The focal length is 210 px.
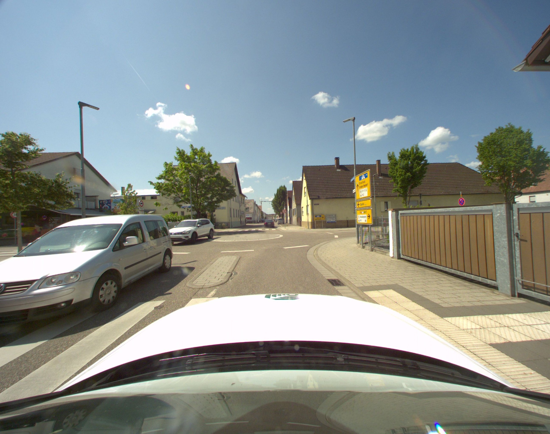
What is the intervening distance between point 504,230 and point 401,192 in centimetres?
2351

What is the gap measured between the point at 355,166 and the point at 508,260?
24.8ft

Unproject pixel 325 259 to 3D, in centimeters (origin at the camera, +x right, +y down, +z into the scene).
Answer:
(162, 152, 720)

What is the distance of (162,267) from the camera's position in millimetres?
6390

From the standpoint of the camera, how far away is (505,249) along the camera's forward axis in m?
3.68

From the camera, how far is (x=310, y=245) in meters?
11.0

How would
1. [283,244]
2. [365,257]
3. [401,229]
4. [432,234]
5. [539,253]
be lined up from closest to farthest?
[539,253]
[432,234]
[401,229]
[365,257]
[283,244]

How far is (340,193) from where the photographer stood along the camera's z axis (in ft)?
87.3

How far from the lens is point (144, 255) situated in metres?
5.07

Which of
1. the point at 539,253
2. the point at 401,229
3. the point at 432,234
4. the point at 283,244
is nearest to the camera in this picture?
the point at 539,253

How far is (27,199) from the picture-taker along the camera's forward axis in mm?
7739

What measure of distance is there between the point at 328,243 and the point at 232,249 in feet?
17.0

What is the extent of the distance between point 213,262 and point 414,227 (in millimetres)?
6534

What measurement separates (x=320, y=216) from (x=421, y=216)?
20.3 m

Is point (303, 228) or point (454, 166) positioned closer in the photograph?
point (303, 228)

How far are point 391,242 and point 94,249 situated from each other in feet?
26.7

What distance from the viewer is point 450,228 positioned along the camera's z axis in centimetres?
485

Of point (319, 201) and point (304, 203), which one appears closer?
point (319, 201)

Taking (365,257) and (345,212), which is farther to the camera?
(345,212)

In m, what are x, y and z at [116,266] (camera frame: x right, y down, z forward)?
(-3.11, 0.96, 3.94)

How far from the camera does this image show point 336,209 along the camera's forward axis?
2634cm

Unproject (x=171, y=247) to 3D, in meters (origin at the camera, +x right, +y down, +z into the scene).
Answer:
(-3.58, 1.05, 6.84)

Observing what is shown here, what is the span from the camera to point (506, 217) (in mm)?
3684
